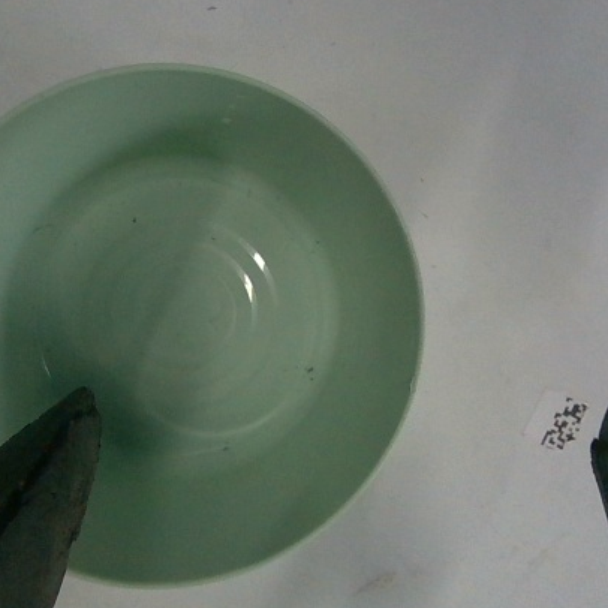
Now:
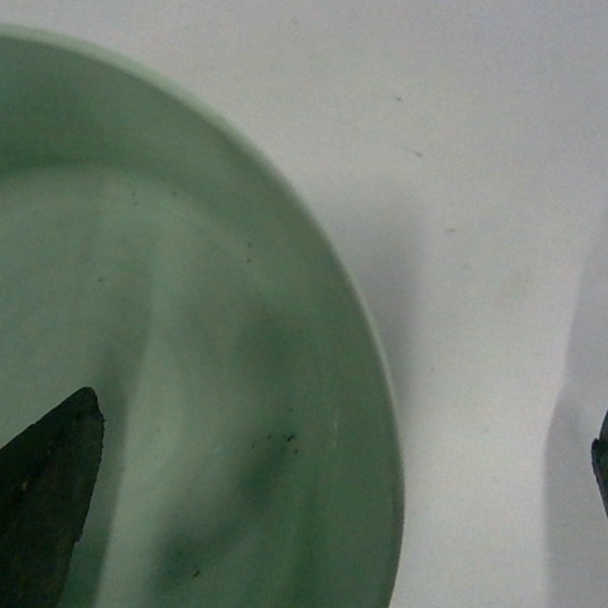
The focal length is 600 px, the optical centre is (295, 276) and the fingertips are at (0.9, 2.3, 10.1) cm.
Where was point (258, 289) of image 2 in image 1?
[314, 272]
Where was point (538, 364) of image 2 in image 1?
[465, 361]
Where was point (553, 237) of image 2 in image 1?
[488, 283]
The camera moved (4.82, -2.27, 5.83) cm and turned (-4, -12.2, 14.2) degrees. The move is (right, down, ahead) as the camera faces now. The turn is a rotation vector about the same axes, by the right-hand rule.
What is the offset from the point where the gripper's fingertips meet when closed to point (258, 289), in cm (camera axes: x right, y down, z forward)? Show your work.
In image 1: (314, 272)
Lens distortion: small
With the camera's turn undone = (314, 272) rotated by (4, 12.2, -14.2) degrees = (437, 209)
Shift in x = 437 - 258 = 179 px
Pixels from centre = 437 - 295 = 142 px
Depth = (focal length * move right - pixels from centre * move ahead) / shift = (600 * 4.82 - 142 * 5.83) / 179 = (2892 - 827.86) / 179 = 2064.14 / 179 = 11.5 cm
Right of the camera = (x - centre x) * depth / focal length = (258 - 295) * 11.5 / 600 = -0.7 cm
Down from the camera = (y - centre y) * depth / focal length = (289 - 276) * 11.5 / 600 = 0.2 cm
From the fingertips = (right, down, depth) - fingertips = (-0.7, 0.2, 11.5) - (0.9, 2.3, 10.1) = (-1.6, -2.1, 1.4) cm
Between the fingers? no
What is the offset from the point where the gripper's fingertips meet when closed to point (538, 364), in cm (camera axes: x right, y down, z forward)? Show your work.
In image 1: (465, 361)
Lens distortion: small
With the camera's turn undone = (465, 361) rotated by (4, 12.2, -14.2) degrees = (624, 260)
Shift in y = 260 - 364 = -104 px
Pixels from centre = 260 - 276 = -16 px
Depth = (focal length * move down - pixels from centre * move ahead) / shift = (600 * (-2.27) - (-16) * 5.83) / (-104) = (-1362 - (-93.28)) / (-104) = -1268.72 / (-104) = 12.2 cm
Right of the camera = (x - centre x) * depth / focal length = (538 - 295) * 12.2 / 600 = 4.9 cm
Down from the camera = (y - centre y) * depth / focal length = (364 - 276) * 12.2 / 600 = 1.8 cm
From the fingertips = (right, down, depth) - fingertips = (4.9, 1.8, 12.2) - (0.9, 2.3, 10.1) = (4.0, -0.5, 2.1) cm
Between the fingers? no
